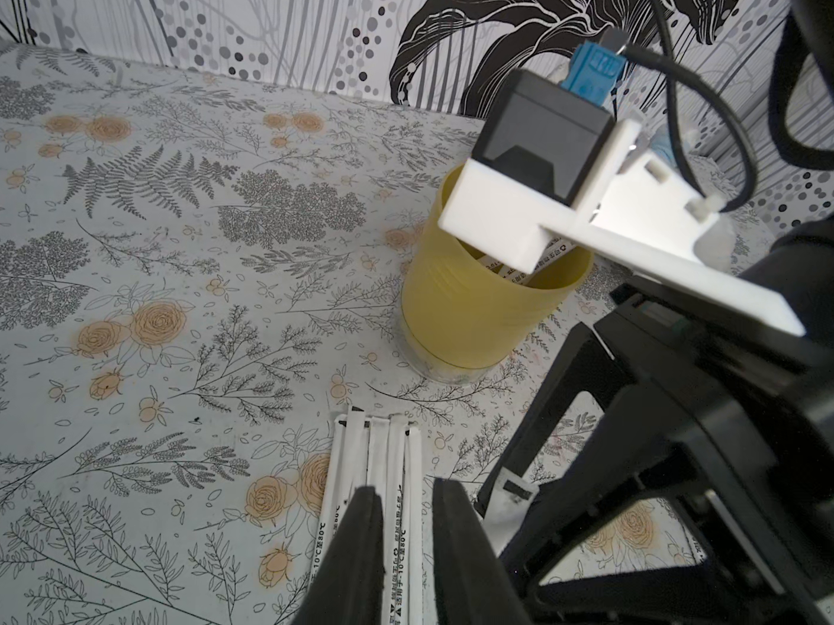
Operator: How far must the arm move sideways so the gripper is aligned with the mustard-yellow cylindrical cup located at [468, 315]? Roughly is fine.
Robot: Right by 4 cm.
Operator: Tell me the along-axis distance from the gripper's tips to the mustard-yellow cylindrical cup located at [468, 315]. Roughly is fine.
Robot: Roughly 17 cm.
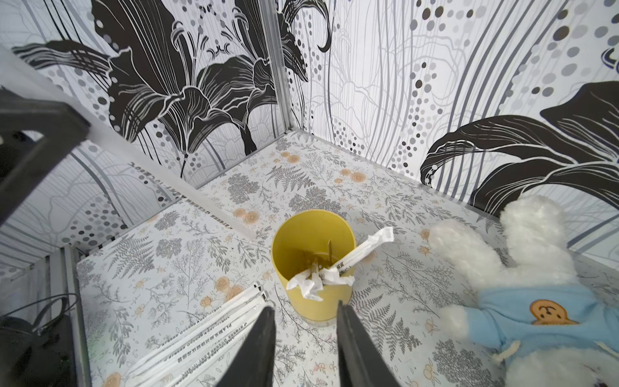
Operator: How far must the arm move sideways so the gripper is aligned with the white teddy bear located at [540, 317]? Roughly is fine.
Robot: Right by 28 cm.
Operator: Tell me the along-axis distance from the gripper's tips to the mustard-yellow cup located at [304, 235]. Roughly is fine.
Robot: Roughly 23 cm.
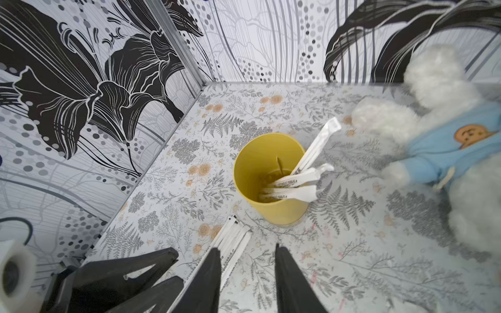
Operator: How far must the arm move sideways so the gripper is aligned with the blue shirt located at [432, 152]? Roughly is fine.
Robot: Right by 29 cm.
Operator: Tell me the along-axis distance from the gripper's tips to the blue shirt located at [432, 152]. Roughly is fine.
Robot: Roughly 20 cm.
